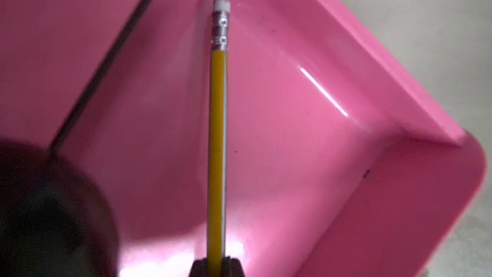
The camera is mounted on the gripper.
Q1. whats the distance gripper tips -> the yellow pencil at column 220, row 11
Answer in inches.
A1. 3.6 inches

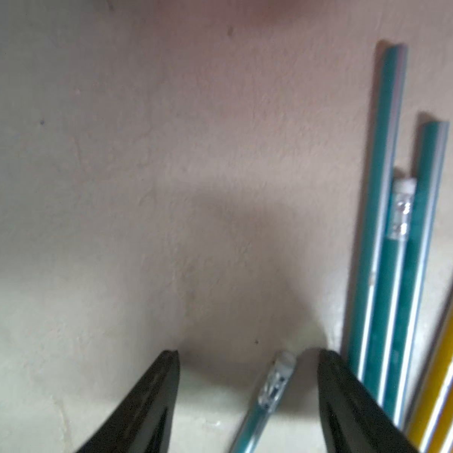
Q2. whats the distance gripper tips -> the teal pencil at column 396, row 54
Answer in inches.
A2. 4.4 inches

